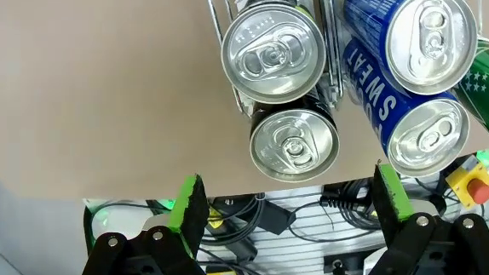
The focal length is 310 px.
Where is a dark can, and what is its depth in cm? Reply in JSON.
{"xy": [295, 140], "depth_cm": 17.2}
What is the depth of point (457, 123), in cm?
14.7
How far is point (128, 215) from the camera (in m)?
0.542
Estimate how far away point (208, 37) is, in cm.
27.6
